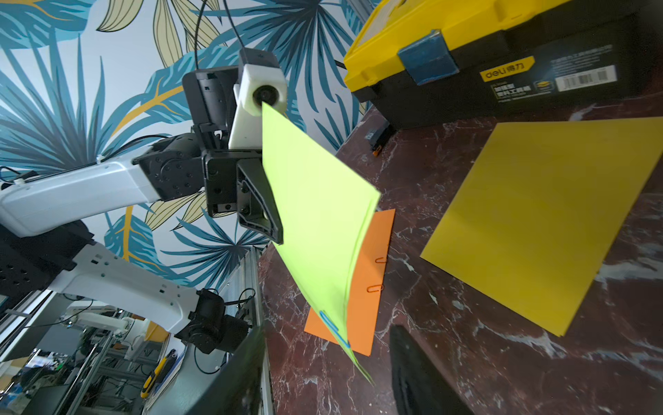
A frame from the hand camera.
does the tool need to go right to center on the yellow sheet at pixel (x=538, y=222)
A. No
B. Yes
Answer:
B
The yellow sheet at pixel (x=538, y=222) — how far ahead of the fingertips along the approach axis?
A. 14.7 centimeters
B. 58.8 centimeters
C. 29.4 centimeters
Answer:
A
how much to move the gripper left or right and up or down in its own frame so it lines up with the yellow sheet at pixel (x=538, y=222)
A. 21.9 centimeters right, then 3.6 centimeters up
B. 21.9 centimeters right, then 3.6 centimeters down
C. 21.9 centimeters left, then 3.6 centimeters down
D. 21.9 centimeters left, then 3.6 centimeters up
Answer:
B
